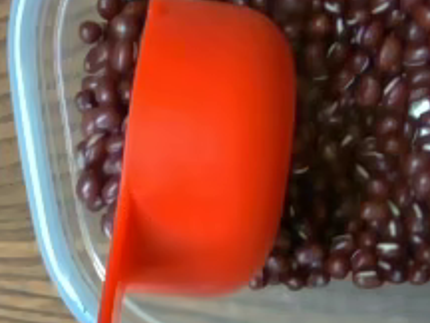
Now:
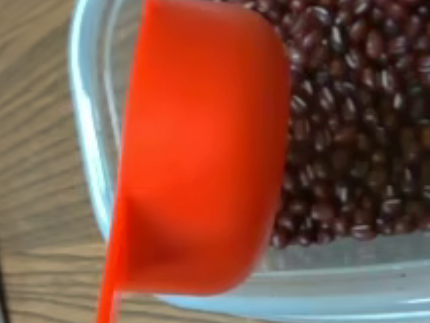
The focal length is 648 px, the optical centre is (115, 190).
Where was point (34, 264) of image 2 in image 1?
out of view
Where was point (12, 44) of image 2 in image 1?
out of view
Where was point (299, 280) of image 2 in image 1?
out of view
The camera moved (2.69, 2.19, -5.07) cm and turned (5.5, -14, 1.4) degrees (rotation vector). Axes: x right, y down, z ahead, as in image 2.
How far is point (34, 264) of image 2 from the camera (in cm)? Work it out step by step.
Match in image 1: out of view, so can't triangulate
Depth by eye ≈ 36.7 cm
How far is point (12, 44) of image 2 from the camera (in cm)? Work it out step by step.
Match in image 1: out of view, so can't triangulate
Depth by eye ≈ 36.3 cm
